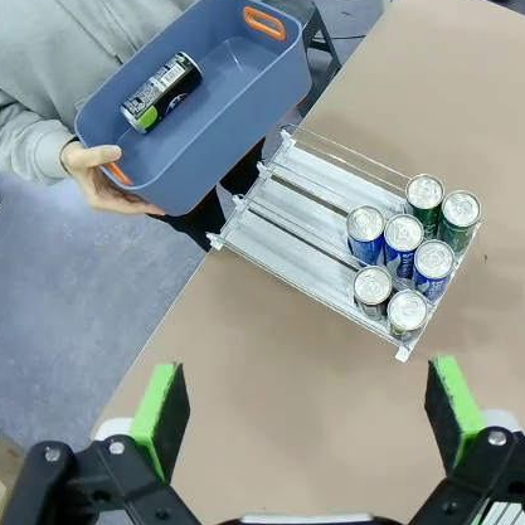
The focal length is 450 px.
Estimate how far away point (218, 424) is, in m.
0.66
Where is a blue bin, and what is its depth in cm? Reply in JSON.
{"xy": [246, 47], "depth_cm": 62.4}
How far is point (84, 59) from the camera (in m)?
0.56
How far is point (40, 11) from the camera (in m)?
0.47
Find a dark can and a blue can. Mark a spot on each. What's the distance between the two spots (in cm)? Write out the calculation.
Dark can: pixel (178, 78), depth ~ 56.1 cm
Blue can: pixel (365, 220), depth ~ 59.2 cm
Offset across the image ~ 31.1 cm
Depth offset = 59.2 - 56.1 = 3.1 cm
Distance = sqrt(offset across the image**2 + depth offset**2) = sqrt(31.1**2 + 3.1**2) = 31.3 cm
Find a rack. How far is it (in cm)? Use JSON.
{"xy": [285, 227], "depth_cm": 75.7}
